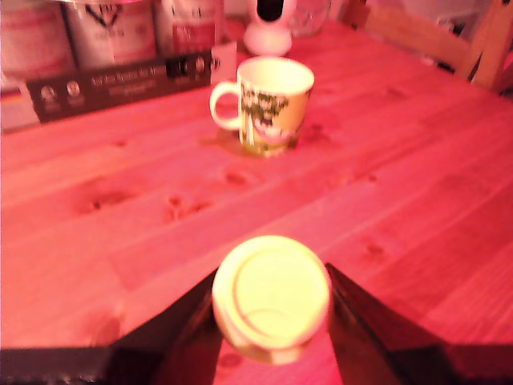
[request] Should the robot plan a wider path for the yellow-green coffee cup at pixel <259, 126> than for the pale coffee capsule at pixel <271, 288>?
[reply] yes
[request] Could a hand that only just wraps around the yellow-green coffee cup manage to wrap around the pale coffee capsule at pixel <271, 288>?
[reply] yes
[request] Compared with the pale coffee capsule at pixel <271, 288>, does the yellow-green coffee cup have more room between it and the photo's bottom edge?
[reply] yes
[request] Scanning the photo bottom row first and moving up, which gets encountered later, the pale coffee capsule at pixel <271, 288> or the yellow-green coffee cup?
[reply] the yellow-green coffee cup
